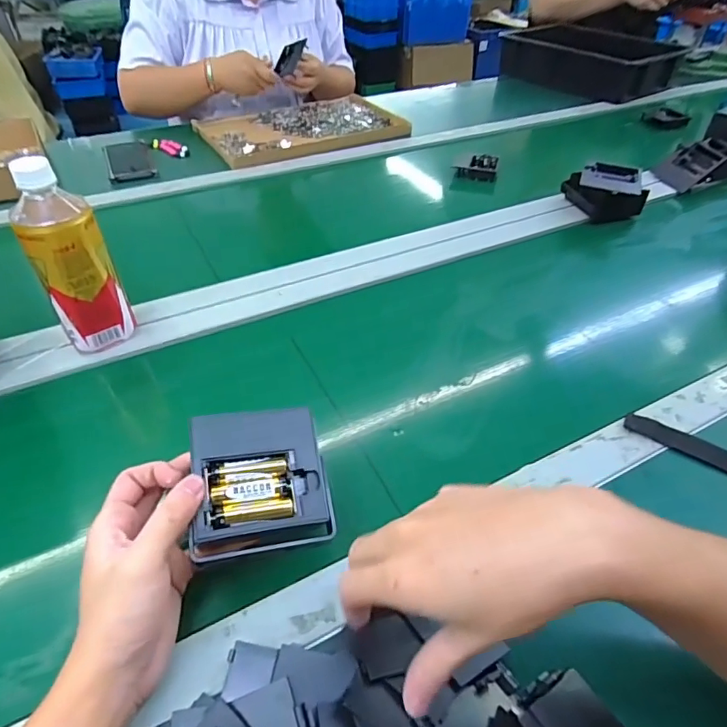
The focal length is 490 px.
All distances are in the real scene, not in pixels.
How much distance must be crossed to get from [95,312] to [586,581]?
475mm

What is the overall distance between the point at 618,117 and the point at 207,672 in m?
1.29

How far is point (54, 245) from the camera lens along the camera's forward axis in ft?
1.43

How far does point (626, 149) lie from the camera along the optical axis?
3.835 ft

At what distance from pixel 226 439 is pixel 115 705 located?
0.15 metres

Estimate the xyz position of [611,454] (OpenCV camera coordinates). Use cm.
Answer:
(21.2, 7.8, 42.3)

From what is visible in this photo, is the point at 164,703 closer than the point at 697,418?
Yes

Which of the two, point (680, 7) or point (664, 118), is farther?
point (680, 7)

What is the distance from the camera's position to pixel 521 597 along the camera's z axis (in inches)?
8.39

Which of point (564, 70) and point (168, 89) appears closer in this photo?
point (168, 89)

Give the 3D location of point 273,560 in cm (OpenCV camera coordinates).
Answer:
(-6.8, 14.8, 37.1)

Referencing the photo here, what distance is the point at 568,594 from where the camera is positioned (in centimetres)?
21.0

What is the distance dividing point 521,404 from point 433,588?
257 millimetres

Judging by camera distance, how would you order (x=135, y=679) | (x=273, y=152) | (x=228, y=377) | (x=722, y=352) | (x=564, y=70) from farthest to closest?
(x=564, y=70) → (x=273, y=152) → (x=228, y=377) → (x=722, y=352) → (x=135, y=679)

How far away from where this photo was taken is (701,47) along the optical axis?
1433mm

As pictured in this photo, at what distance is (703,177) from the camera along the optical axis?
802 millimetres

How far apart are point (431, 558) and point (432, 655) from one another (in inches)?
2.12

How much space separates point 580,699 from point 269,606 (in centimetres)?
19.5

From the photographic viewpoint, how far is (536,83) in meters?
1.32

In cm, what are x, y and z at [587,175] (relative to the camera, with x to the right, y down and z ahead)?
(33.4, -28.1, 73.7)

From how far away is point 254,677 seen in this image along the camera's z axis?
283 millimetres

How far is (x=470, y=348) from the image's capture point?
0.54 m

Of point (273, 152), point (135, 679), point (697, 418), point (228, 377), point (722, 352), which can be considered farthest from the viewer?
point (273, 152)
